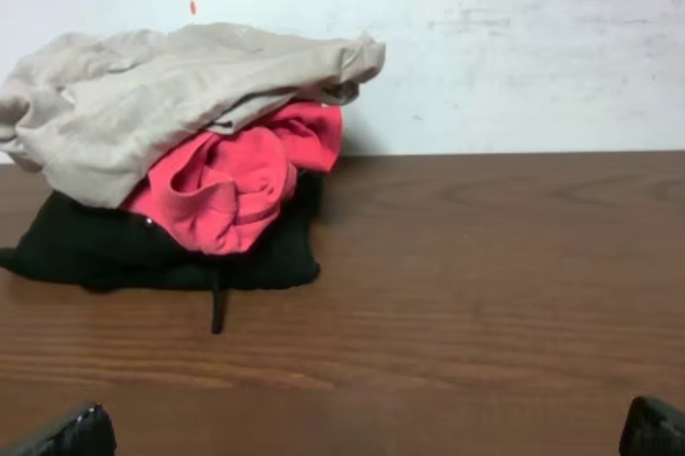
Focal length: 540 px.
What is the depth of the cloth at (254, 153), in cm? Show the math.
Actual size ≈ 13.3 cm
Endpoints: (172, 234), (308, 102)
Apparent size = √((308 − 172)² + (234 − 102)²) = 190 px
Distance = focal length × actual size / apparent size = 540 × 13.3 / 190 = 37.8 cm
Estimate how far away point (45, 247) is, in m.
0.394
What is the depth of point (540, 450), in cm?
28.0
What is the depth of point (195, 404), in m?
0.317
